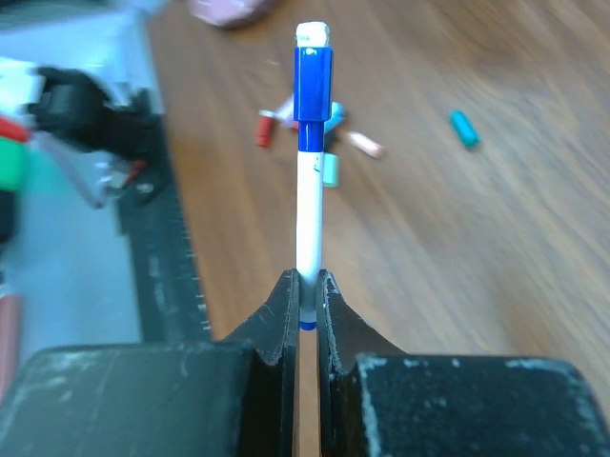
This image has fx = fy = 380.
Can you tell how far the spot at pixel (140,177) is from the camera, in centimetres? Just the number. 53.5
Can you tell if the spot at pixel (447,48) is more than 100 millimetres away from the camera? Yes
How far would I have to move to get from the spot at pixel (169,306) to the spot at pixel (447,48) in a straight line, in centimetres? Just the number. 40.5
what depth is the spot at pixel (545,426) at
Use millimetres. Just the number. 30
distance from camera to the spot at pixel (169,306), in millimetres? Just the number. 451
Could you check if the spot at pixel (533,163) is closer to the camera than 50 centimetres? Yes
